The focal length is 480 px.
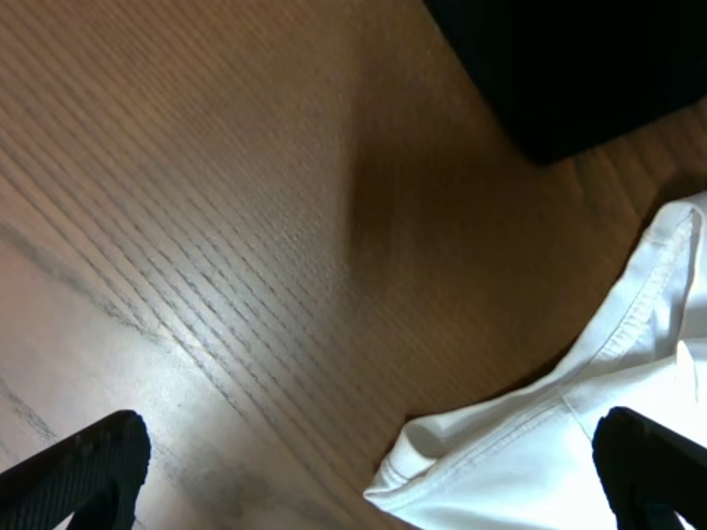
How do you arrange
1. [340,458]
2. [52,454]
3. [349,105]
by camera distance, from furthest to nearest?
[340,458] > [349,105] > [52,454]

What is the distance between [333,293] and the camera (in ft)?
0.705

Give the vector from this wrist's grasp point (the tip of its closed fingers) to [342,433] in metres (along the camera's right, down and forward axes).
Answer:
(-0.008, 0.045, 0.130)

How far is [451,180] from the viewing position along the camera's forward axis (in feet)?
0.686

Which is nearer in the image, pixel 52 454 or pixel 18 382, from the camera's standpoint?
pixel 52 454

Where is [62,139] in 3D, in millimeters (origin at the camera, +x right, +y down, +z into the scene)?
(-121, -52, 202)

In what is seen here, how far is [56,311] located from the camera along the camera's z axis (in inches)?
8.37

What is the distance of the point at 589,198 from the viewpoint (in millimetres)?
212

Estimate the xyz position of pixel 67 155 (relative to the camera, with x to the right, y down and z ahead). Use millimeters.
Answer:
(-119, -46, 203)

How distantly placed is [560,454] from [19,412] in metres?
0.244

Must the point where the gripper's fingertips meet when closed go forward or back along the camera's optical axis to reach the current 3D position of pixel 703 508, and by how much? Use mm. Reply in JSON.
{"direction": "back", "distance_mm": 31}

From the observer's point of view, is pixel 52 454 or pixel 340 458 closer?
pixel 52 454

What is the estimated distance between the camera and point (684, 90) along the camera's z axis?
7.84 inches

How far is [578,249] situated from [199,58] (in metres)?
0.185

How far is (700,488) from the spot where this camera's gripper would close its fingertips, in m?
0.055

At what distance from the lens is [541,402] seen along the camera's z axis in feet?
0.687

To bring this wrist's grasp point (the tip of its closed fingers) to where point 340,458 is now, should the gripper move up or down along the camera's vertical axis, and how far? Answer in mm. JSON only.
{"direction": "down", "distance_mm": 58}

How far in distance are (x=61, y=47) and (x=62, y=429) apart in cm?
16.5

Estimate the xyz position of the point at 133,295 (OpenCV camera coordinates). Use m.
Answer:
(-0.096, 0.013, 0.213)

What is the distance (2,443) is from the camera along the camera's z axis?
221mm

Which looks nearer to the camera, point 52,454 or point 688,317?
point 52,454

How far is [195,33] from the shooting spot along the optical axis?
198 millimetres

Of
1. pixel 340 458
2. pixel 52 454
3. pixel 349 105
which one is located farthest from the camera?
pixel 340 458

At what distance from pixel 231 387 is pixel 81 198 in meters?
0.104

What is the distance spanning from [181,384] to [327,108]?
0.139 m

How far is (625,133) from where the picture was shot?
20.5 cm
